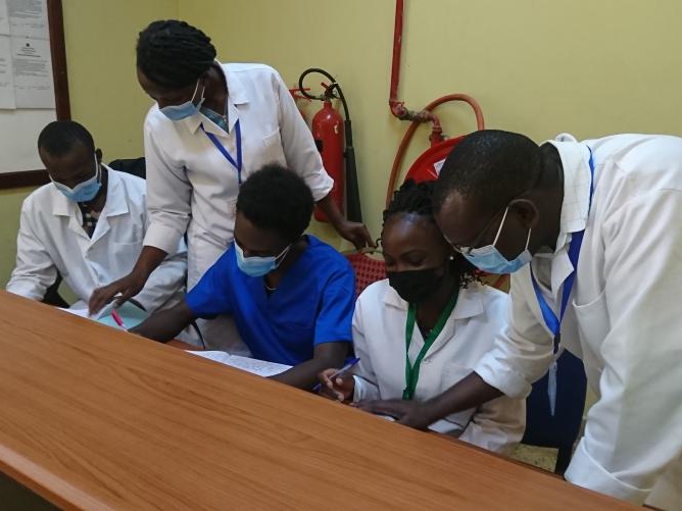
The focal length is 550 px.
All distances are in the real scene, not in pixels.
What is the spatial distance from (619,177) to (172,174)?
1.29 m

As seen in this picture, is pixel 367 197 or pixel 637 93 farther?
pixel 367 197

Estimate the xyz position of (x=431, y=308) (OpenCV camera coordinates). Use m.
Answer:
(0.21, 0.12, 1.27)

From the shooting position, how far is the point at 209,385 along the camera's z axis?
0.90 metres

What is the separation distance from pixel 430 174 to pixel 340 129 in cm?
54

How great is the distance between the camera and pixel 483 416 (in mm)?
1180

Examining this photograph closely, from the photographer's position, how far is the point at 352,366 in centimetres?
136

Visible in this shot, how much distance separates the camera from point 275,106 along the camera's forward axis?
167 centimetres

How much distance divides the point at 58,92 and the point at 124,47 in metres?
0.45

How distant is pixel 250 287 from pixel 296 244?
17cm

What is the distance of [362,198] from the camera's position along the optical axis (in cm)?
261

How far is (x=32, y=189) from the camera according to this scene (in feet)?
8.10

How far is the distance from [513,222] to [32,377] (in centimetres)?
81

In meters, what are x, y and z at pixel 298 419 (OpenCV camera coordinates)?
(-0.06, 0.24, 0.80)

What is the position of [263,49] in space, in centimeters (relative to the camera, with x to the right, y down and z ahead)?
(-39, -106, 280)

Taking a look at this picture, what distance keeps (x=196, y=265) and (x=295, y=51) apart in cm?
143

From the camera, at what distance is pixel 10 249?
244 centimetres

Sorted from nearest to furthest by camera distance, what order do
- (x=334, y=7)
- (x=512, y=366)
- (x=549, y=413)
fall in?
(x=512, y=366) < (x=549, y=413) < (x=334, y=7)

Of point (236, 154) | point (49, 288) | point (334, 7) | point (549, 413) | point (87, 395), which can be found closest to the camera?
point (87, 395)

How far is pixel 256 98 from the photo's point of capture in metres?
1.63

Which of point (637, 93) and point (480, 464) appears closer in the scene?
point (480, 464)

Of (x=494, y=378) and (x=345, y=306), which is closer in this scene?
(x=494, y=378)

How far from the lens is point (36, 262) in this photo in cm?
188
